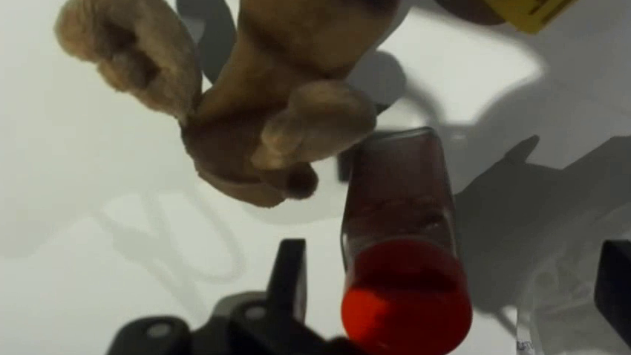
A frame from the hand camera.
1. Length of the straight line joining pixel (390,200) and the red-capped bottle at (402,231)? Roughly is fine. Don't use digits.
Two centimetres
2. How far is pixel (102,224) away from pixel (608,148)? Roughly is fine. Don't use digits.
Twenty-eight centimetres
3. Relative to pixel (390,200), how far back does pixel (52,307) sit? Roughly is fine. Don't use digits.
Seventeen centimetres
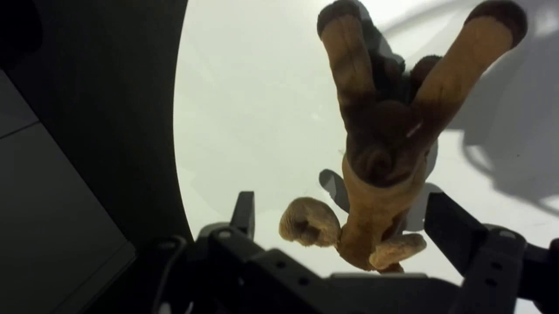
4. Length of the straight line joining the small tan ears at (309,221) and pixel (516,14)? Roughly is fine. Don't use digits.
Nineteen centimetres
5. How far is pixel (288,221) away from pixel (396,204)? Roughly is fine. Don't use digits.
Eight centimetres
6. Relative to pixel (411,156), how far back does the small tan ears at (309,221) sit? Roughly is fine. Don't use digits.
Six centimetres
